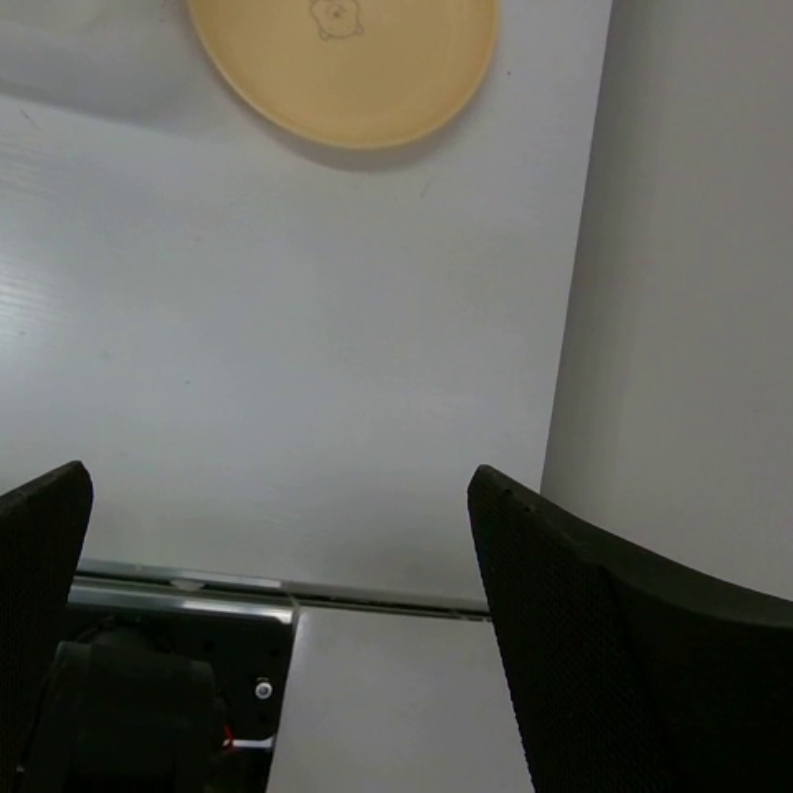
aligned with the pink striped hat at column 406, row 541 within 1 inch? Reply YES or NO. I don't see any pink striped hat in this image.
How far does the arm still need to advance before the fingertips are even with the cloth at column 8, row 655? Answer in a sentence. The camera can't see the cloth from here.
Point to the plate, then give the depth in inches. column 344, row 66, 15.9 inches
